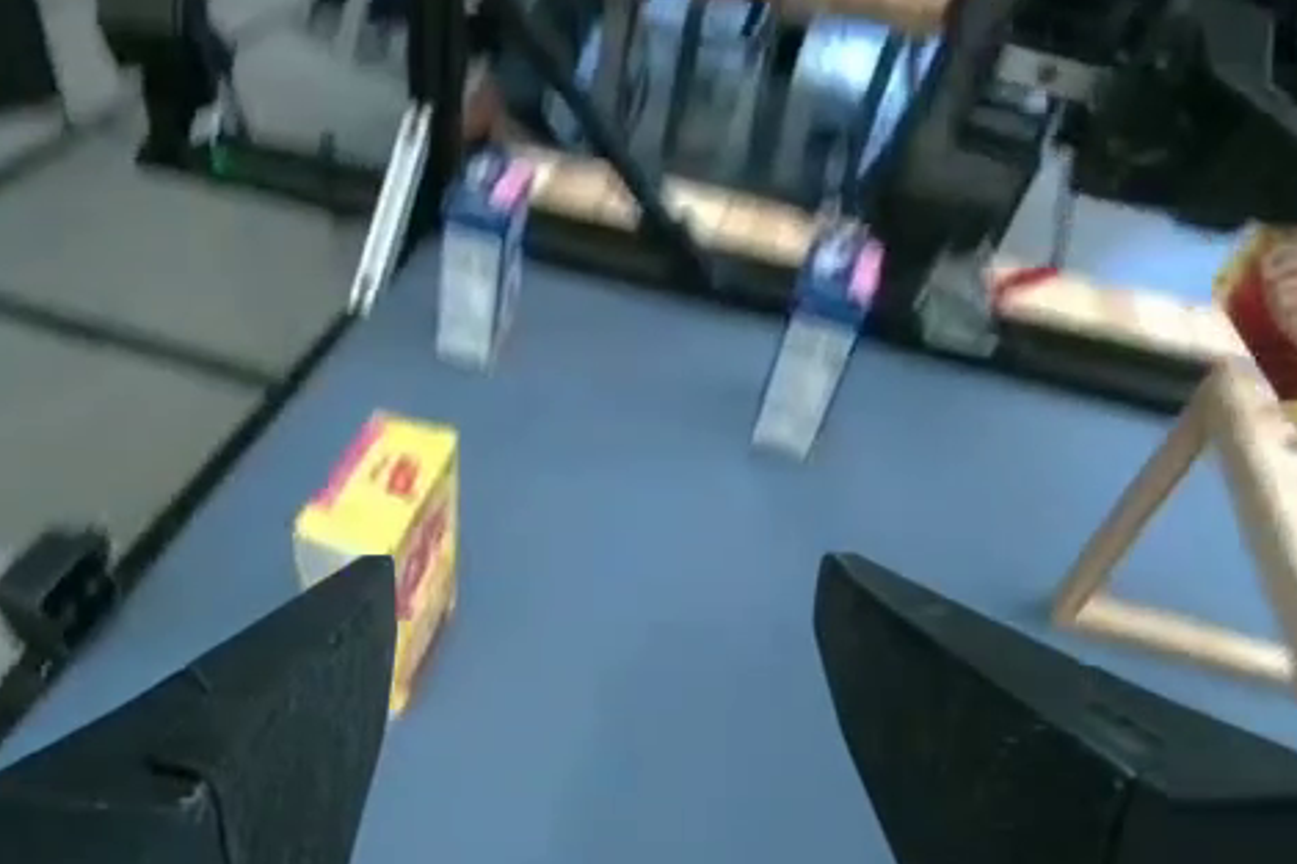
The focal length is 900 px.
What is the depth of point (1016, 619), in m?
0.486
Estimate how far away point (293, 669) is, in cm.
7.4
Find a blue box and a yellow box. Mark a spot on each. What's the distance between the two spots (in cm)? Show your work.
Blue box: pixel (489, 194), depth ≈ 53.0 cm
Yellow box: pixel (379, 512), depth ≈ 34.4 cm
Offset in the image plane ≈ 17.6 cm
Depth offset = 53.0 - 34.4 = 18.6 cm
Straight-line distance = sqrt(offset in the image plane^2 + depth offset^2) = sqrt(17.6^2 + 18.6^2) = 25.6 cm
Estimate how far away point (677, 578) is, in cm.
48.8
